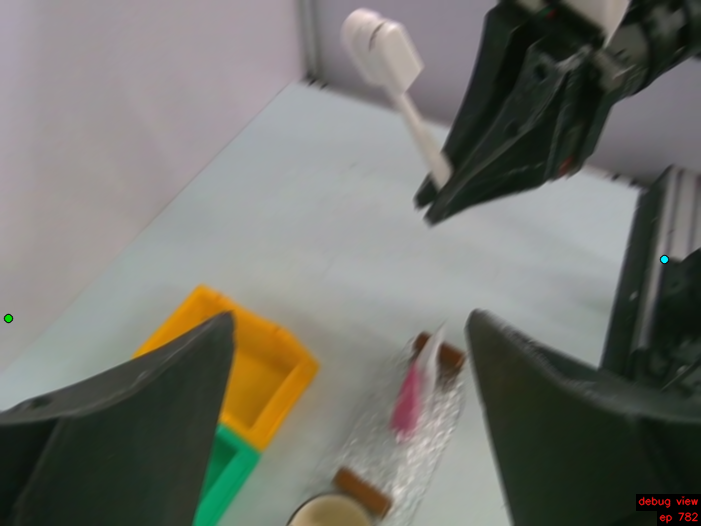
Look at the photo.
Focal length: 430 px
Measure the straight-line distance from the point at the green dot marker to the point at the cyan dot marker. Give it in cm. 91.7cm.
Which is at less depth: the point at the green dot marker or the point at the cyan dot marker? The point at the green dot marker.
